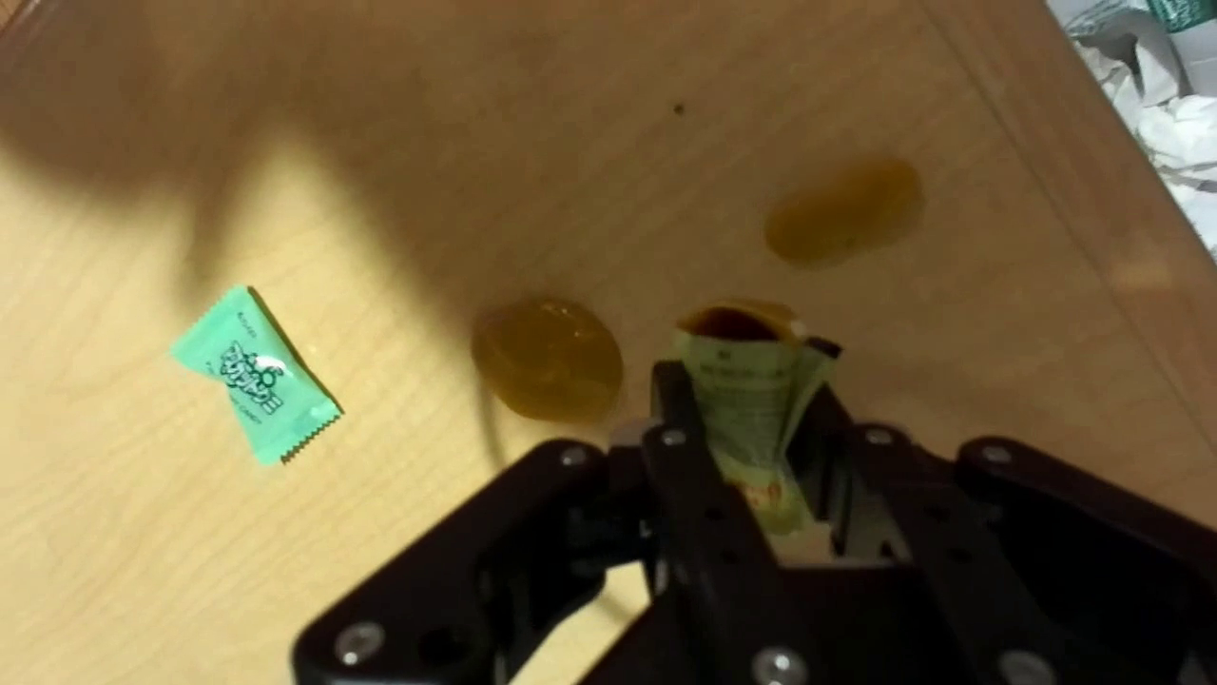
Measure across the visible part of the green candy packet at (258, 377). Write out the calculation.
True span ≈ 5.8 cm
Endpoints: (205, 312), (310, 440)
Span in the image = sqrt((310 - 205)^2 + (440 - 312)^2) = 166 px
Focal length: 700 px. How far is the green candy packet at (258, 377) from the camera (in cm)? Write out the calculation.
Distance from the camera = focal length * true span / span in the image = 700 * 5.8 / 166 = 24.5 cm
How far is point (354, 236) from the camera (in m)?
0.231
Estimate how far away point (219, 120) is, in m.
0.241
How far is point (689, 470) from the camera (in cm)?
11.7
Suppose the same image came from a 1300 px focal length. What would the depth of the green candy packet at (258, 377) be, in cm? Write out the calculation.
Distance from the camera = focal length * true span / span in the image = 1300 * 5.8 / 166 = 45.4 cm
